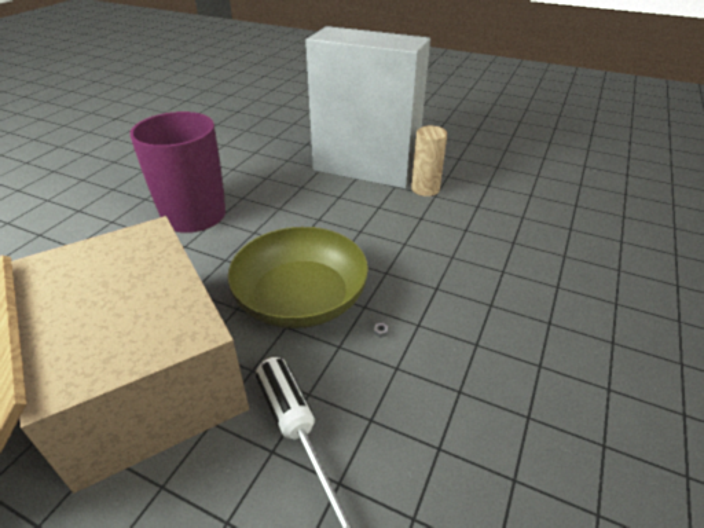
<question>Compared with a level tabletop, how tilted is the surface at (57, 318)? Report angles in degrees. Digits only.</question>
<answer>0</answer>
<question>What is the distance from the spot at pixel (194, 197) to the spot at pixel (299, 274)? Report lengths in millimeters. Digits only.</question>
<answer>120</answer>
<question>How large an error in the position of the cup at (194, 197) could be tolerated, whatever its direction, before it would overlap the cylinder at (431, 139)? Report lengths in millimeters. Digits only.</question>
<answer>189</answer>
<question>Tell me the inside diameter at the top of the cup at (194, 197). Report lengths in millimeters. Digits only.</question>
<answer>65</answer>
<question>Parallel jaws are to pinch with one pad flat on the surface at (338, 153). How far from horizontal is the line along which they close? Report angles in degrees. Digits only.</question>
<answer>0</answer>
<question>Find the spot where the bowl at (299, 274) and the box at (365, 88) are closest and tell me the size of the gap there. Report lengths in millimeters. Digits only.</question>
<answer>132</answer>
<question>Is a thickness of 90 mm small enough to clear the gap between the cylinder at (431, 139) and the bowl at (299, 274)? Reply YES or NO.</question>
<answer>YES</answer>
